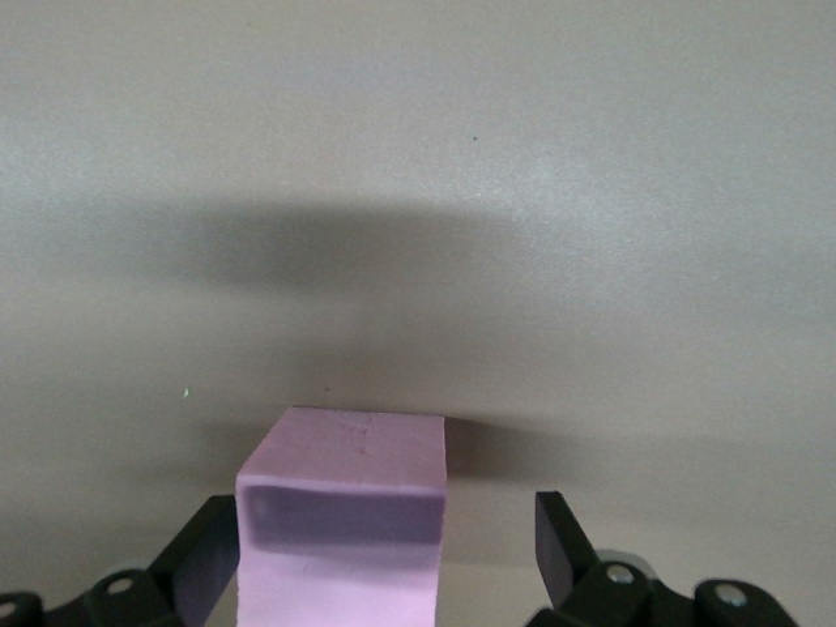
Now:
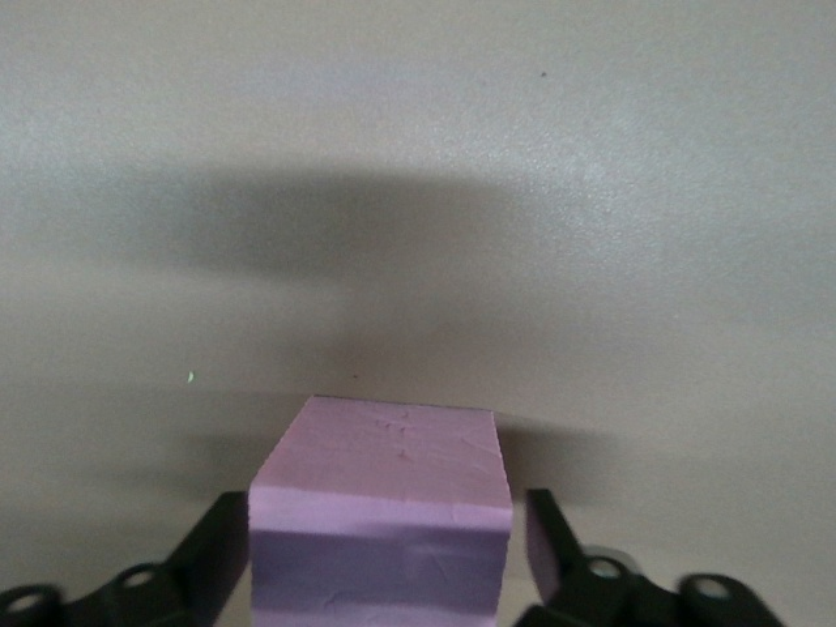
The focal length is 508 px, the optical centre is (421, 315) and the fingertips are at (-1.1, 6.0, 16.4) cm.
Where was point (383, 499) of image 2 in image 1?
[344, 483]
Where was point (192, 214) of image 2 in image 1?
[188, 241]
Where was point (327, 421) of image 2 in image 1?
[302, 426]
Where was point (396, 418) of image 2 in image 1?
[360, 423]
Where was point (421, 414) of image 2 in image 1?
[382, 419]
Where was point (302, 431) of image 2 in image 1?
[281, 434]
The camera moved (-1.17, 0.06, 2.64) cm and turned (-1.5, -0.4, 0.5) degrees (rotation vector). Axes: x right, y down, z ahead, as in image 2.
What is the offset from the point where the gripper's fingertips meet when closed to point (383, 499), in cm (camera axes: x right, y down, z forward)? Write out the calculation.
Same point in image 1: (344, 483)
Lens distortion: small
With the camera's turn undone = (344, 483) rotated by (1.5, 0.4, -0.5) degrees = (350, 469)
Parallax in x = 350 - 383 = -33 px
Pixels from centre = 350 - 421 = -71 px
Depth = (focal length * move right - pixels from centre * move ahead) / parallax = (508 * (-1.17) - (-71) * 2.64) / (-33) = (-594.36 - (-187.44)) / (-33) = -406.92 / (-33) = 12.3 cm
Right of the camera = (x - centre x) * depth / focal length = (383 - 421) * 12.3 / 508 = -0.9 cm
Down from the camera = (y - centre y) * depth / focal length = (499 - 315) * 12.3 / 508 = 4.5 cm
From the fingertips = (right, down, depth) - fingertips = (-0.9, 4.5, 12.3) - (-1.1, 6.0, 16.4) = (0.2, -1.5, -4.1) cm
Between the fingers? no
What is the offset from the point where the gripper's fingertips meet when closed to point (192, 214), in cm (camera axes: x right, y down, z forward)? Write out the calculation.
Same point in image 1: (188, 241)
Lens distortion: small
With the camera's turn undone = (188, 241) rotated by (1.5, 0.4, -0.5) degrees = (191, 230)
Parallax in y = 230 - 214 = 16 px
Pixels from centre = 230 - 315 = -85 px
Depth = (focal length * move down - pixels from centre * move ahead) / parallax = (508 * 0.06 - (-85) * 2.64) / 16 = (30.48 - (-224.4)) / 16 = 254.88 / 16 = 15.9 cm
Right of the camera = (x - centre x) * depth / focal length = (192 - 421) * 15.9 / 508 = -7.2 cm
Down from the camera = (y - centre y) * depth / focal length = (214 - 315) * 15.9 / 508 = -3.2 cm
From the fingertips = (right, down, depth) - fingertips = (-7.2, -3.2, 15.9) - (-1.1, 6.0, 16.4) = (-6.1, -9.2, -0.5) cm
Between the fingers? no
